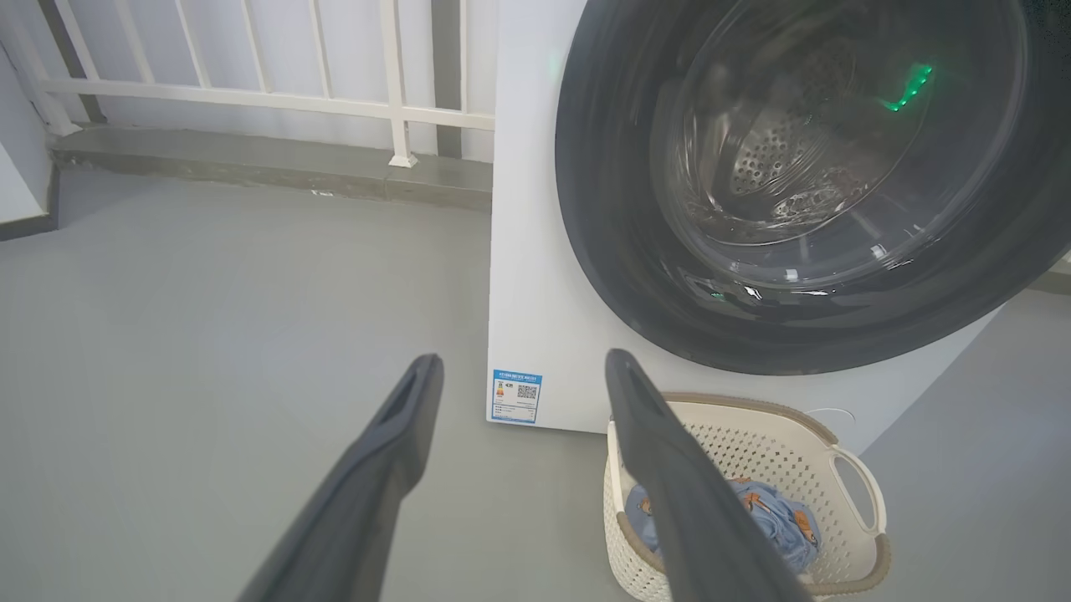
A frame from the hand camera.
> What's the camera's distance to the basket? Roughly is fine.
Approx. 55 centimeters.
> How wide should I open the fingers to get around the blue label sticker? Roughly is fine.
Approx. 6 centimeters.
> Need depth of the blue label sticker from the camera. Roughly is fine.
Approx. 55 centimeters.
